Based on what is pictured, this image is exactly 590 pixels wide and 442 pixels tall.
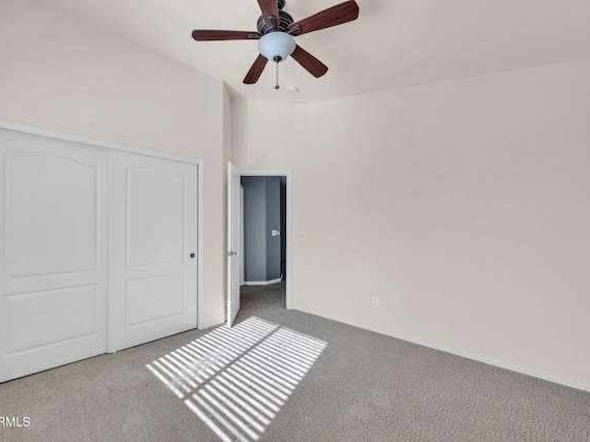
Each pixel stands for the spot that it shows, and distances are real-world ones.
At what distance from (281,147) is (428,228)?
2.17 meters

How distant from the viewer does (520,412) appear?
6.81ft

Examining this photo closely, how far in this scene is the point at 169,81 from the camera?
3.01 m

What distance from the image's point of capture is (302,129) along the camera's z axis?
401 centimetres

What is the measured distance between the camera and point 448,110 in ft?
9.85

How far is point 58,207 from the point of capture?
7.87 feet

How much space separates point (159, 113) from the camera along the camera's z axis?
9.71 ft

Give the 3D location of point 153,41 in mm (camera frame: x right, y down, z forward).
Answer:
(-1343, -1705, 2709)

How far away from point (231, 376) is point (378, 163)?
2699mm

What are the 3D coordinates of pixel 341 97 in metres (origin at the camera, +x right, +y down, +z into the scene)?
(0.59, -1.56, 3.68)

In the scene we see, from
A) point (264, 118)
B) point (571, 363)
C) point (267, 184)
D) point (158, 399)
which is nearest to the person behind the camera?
point (158, 399)

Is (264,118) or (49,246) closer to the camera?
(49,246)

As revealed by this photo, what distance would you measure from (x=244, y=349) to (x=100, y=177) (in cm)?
214

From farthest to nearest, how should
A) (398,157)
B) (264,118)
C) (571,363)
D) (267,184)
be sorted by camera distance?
1. (267,184)
2. (264,118)
3. (398,157)
4. (571,363)

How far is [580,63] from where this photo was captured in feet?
8.02

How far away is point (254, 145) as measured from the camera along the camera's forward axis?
3986 mm

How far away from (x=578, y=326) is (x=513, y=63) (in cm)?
230

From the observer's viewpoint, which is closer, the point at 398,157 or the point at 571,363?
the point at 571,363

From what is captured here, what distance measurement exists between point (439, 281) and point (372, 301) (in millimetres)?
795

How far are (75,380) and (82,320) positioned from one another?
504 mm

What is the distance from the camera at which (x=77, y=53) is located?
2.41m

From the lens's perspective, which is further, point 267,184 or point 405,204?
point 267,184

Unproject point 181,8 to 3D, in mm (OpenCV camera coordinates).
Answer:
(-858, -1609, 2164)
